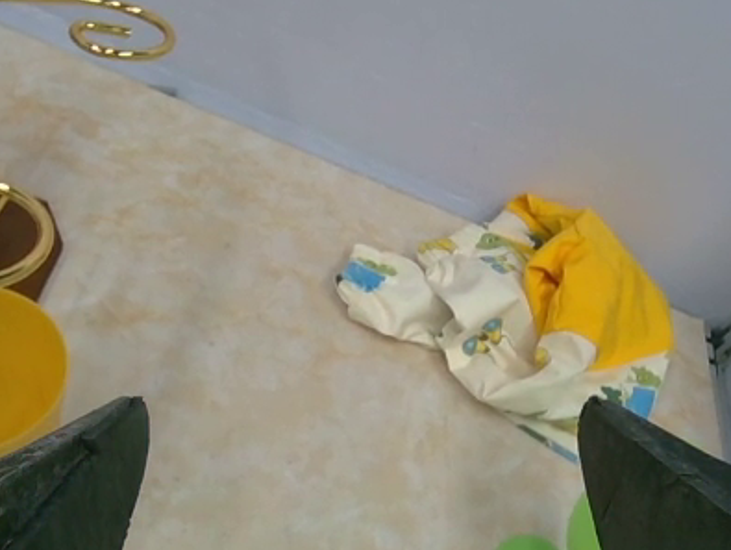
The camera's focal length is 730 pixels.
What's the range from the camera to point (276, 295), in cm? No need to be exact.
around 59 cm
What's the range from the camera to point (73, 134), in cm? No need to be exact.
around 62 cm
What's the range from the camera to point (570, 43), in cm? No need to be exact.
around 61 cm
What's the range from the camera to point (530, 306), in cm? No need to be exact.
around 59 cm
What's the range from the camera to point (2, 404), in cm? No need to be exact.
around 37 cm
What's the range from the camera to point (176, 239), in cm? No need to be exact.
around 59 cm
